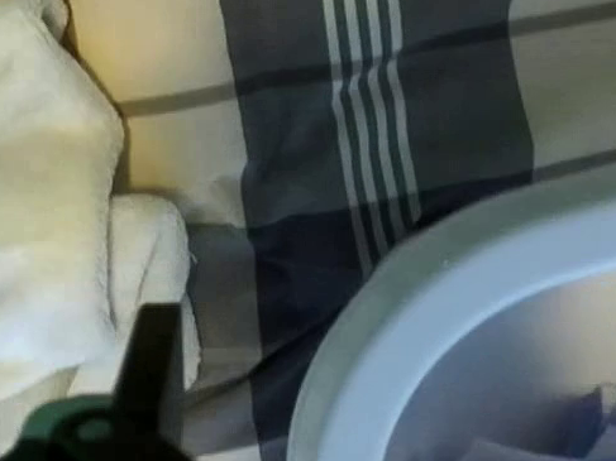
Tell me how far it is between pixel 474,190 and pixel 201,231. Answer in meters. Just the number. 0.142
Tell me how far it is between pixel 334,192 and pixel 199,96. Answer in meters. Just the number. 0.085
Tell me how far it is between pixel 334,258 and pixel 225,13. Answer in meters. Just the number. 0.138
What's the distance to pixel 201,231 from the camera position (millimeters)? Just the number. 478
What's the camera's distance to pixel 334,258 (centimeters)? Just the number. 48.9
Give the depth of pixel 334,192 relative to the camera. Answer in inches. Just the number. 18.8
